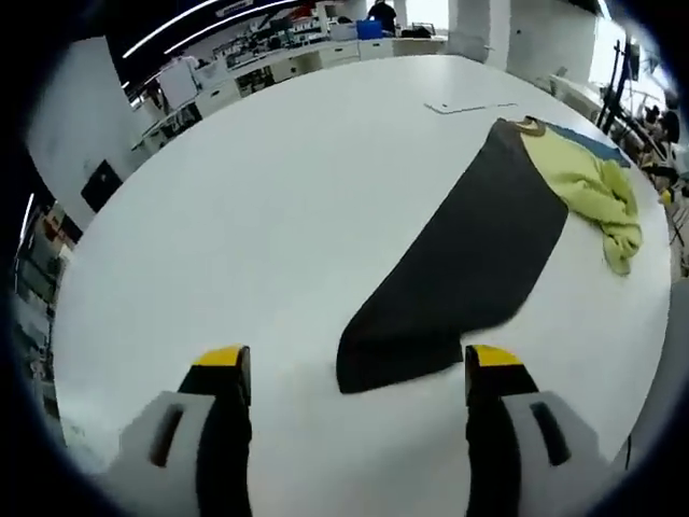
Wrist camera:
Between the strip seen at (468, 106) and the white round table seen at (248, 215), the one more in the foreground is the white round table.
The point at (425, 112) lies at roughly three hundred thirty-four millimetres from the camera.
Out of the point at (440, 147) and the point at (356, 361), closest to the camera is the point at (356, 361).
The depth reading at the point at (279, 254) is two hundred seven millimetres.
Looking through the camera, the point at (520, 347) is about one hundred thirty-two millimetres away.
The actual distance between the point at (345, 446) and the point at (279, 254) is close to one hundred seventy-four millimetres.
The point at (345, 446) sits one hundred fifteen millimetres from the camera.
